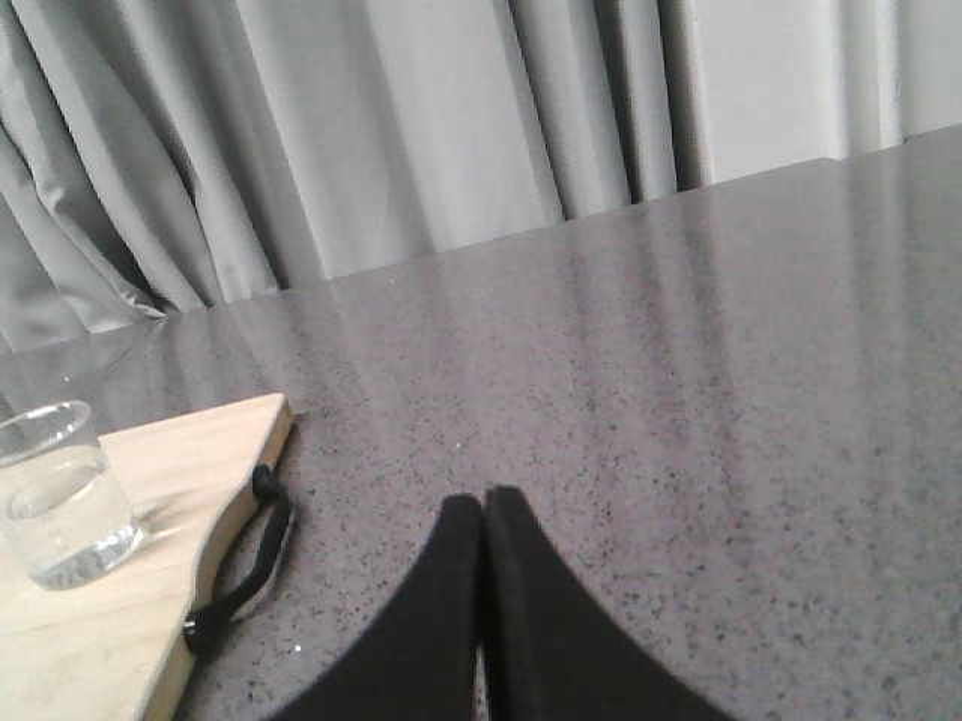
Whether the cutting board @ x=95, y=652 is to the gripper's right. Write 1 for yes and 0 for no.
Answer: 0
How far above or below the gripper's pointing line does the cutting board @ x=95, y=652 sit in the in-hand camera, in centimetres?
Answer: 11.5 cm down
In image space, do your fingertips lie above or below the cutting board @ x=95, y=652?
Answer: above
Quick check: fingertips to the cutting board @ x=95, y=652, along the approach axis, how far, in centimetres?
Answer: 10.2 cm
